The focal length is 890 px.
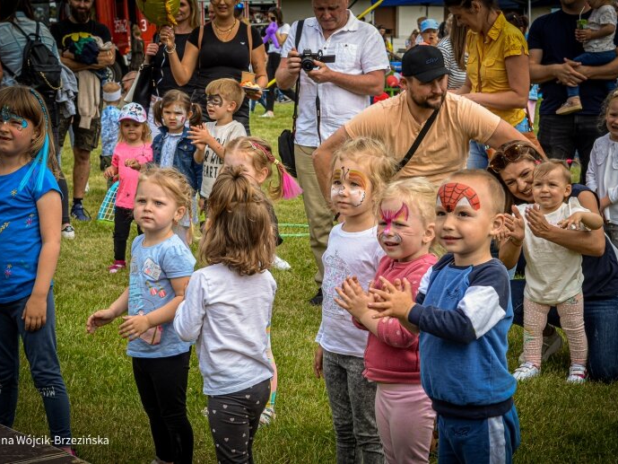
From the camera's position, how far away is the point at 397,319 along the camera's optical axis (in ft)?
9.34

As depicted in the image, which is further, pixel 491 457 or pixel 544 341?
pixel 544 341

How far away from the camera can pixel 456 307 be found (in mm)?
2830

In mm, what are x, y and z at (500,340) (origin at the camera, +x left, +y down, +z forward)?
(-631, 358, 2935)

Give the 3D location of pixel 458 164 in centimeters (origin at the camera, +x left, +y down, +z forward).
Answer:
(-77, -34, 454)

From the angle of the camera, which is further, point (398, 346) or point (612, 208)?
point (612, 208)

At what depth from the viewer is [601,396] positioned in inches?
195

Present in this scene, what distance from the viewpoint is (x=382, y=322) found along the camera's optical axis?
121 inches

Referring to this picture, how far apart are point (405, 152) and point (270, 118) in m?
15.2

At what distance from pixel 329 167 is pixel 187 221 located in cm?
159

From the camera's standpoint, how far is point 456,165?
453 cm

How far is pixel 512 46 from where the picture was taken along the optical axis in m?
5.36

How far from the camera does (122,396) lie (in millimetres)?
4868

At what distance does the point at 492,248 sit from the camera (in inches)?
214

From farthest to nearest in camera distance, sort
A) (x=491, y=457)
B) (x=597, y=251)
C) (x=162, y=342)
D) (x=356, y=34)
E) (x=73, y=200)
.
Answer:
(x=73, y=200) → (x=356, y=34) → (x=597, y=251) → (x=162, y=342) → (x=491, y=457)

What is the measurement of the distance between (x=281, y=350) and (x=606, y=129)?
3.03 metres

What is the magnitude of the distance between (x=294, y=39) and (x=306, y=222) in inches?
141

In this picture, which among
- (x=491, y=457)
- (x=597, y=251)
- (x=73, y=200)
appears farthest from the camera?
(x=73, y=200)

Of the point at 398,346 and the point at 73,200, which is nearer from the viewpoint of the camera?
the point at 398,346

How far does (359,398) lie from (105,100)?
9288mm

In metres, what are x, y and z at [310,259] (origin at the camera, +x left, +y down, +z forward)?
(-0.02, 0.26, 8.17)

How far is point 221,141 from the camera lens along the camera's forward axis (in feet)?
21.6

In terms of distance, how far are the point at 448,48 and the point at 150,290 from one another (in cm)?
551
